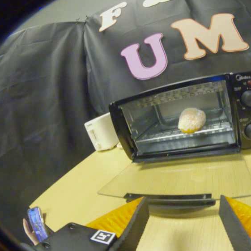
Operator: Now find how far the oven door located at 182,178 is from the toaster oven located at 249,115. (Unit: cm) Use a full sentence.
Robot: A straight line from the toaster oven located at 249,115 to the oven door located at 182,178 would be 20.2 centimetres long.
Operator: Measure how much further back the white appliance located at 101,131 is relative to the oven door located at 182,178. (Unit: cm) Use a full sentence.
Robot: The depth of the white appliance located at 101,131 minus the depth of the oven door located at 182,178 comes out to 40.6 centimetres.
Operator: Would you say the toaster oven located at 249,115 or the spot at pixel 243,151 is farther from the camera? Use a full sentence.
Robot: Of the toaster oven located at 249,115 and the spot at pixel 243,151, the more distant from the viewpoint is the spot at pixel 243,151.
Operator: Depth estimate for the spot at pixel 99,137, please. (Unit: cm) Use a full sentence.
Robot: In camera coordinates, the spot at pixel 99,137 has a depth of 67.5 centimetres.
Operator: Tell me the distance from the camera to the spot at pixel 240,131. (Unit: cm) Use a full sentence.
Robot: Measured from the camera, the spot at pixel 240,131 is 22.5 centimetres away.
Operator: How far does the spot at pixel 163,78 lie from the point of view of this shot, in cm? Use a full sentence.
Robot: The range from the camera to the spot at pixel 163,78 is 78.4 centimetres.
Operator: The spot at pixel 139,192 is it farther from camera than the spot at pixel 195,188? Yes or no?
Robot: yes
